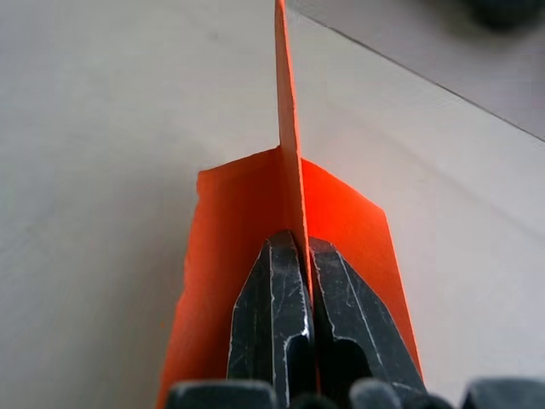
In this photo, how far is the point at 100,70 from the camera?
0.616ft

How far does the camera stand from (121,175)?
0.513 feet

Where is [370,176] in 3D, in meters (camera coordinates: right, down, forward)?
(0.046, -0.012, 0.159)

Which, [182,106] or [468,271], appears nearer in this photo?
[468,271]

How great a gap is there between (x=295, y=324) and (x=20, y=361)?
11.4 centimetres

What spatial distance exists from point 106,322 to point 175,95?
0.393ft

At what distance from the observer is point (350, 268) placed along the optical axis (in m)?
0.075

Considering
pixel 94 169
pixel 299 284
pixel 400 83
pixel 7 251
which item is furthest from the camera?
pixel 400 83

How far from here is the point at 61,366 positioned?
11.5cm

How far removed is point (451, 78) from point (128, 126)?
0.187 metres

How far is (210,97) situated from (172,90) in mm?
22

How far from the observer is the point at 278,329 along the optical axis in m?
0.059

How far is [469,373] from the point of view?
0.120m

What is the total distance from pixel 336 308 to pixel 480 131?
0.162m

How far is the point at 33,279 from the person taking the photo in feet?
0.427

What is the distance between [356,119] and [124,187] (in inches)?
4.78

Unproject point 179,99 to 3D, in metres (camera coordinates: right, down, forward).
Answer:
(-0.051, -0.056, 0.181)

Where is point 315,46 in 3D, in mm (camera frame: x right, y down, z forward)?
(26, -98, 207)

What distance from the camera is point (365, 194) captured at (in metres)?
0.153

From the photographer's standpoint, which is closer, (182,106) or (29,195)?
(29,195)

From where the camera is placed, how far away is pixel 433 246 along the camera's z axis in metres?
0.143

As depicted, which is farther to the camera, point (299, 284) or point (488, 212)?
point (488, 212)

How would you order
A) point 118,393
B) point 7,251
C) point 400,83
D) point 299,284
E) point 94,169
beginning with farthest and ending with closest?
point 400,83, point 94,169, point 7,251, point 118,393, point 299,284
